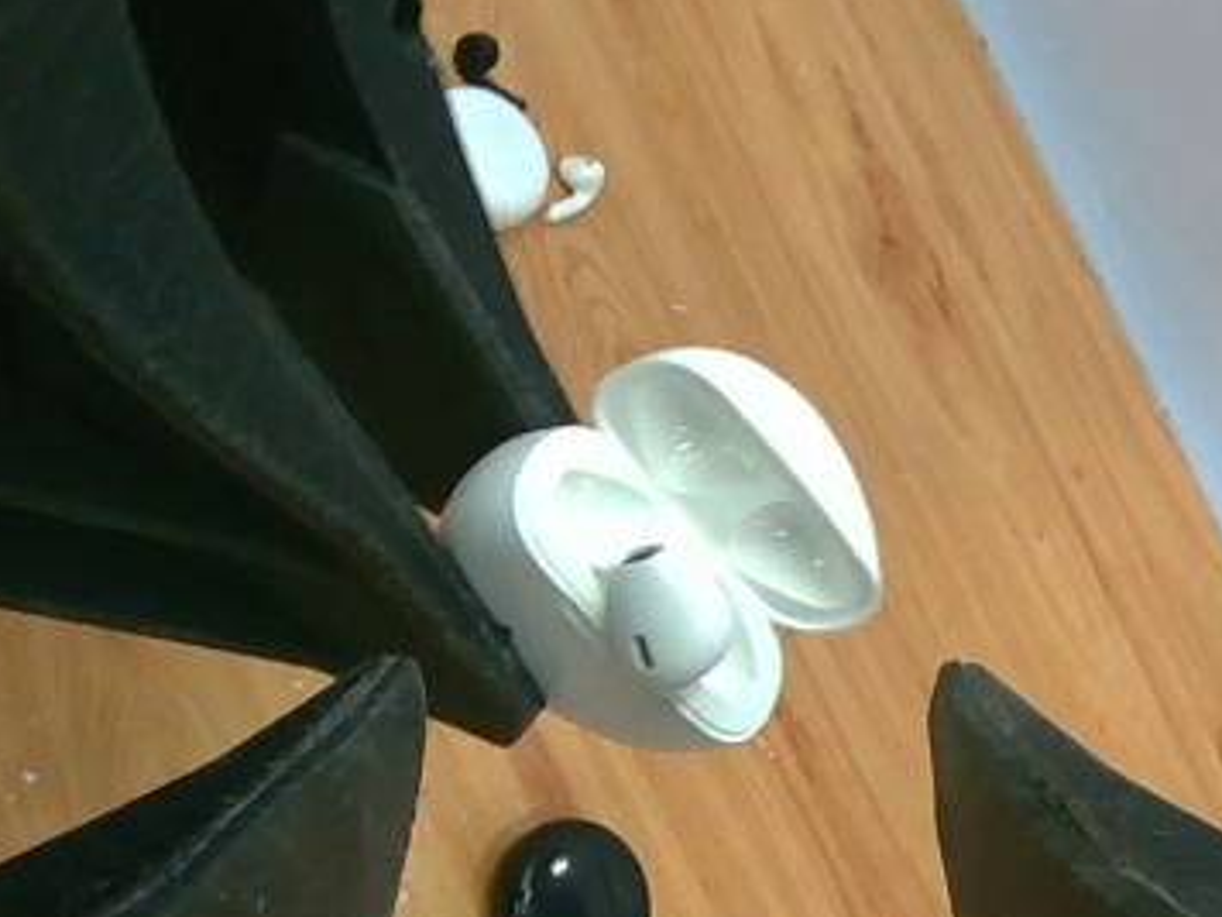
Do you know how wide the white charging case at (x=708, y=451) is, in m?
0.048
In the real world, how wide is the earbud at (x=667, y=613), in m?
0.017
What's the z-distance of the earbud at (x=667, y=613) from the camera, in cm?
15.5
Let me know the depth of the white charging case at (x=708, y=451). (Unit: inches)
6.4
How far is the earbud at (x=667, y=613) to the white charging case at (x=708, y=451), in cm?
2.1
